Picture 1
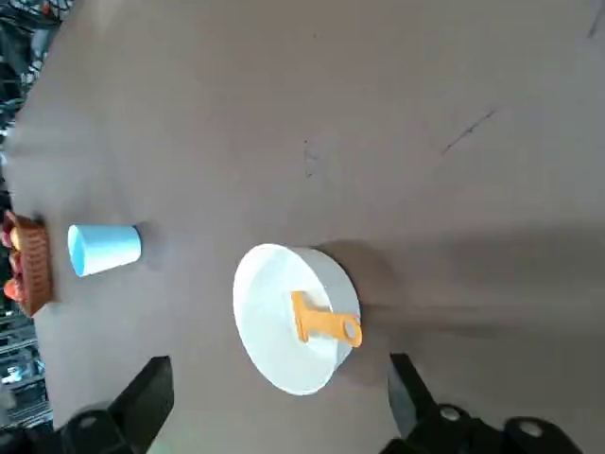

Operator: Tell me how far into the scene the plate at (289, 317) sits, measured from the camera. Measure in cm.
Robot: 33.5 cm
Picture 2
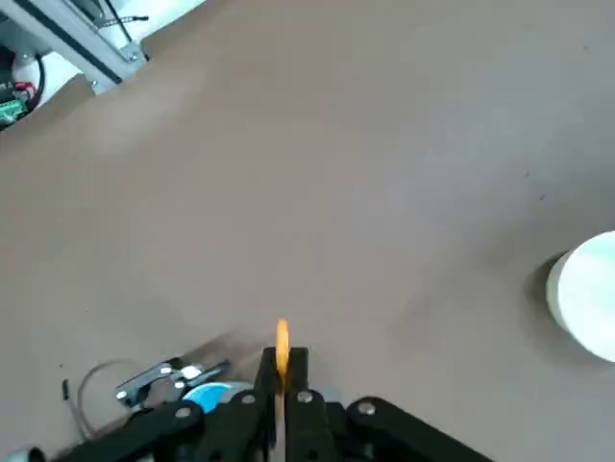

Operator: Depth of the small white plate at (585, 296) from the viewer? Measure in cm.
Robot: 36.8 cm
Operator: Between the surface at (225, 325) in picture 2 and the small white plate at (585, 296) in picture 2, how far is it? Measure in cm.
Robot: 37.5 cm
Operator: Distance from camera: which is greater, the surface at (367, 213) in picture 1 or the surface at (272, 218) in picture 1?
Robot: The surface at (272, 218) in picture 1
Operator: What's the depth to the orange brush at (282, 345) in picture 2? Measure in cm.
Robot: 14.3 cm
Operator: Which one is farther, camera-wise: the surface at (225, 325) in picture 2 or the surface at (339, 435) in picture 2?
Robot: The surface at (225, 325) in picture 2
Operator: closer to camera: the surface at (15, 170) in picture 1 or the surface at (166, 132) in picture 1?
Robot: The surface at (166, 132) in picture 1
